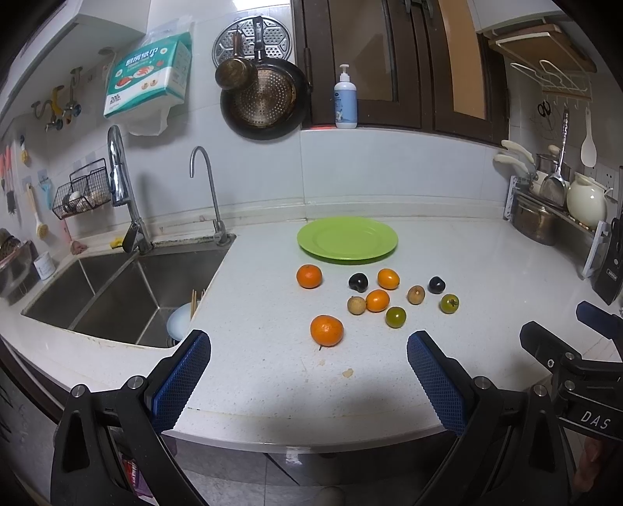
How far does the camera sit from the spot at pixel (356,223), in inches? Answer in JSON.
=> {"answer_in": 22.7}
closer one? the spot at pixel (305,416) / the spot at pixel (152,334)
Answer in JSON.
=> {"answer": "spot at pixel (305,416)"}
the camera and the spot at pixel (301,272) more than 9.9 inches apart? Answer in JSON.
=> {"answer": true}
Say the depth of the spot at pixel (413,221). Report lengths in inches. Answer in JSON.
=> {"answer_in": 24.4}
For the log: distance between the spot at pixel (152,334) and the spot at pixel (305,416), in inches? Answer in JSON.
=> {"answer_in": 22.9}
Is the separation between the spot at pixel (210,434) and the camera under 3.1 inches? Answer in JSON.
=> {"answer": false}
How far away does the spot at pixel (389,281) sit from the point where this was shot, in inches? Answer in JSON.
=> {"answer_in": 14.1}
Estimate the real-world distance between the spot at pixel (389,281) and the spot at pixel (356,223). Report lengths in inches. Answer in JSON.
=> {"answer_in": 10.0}
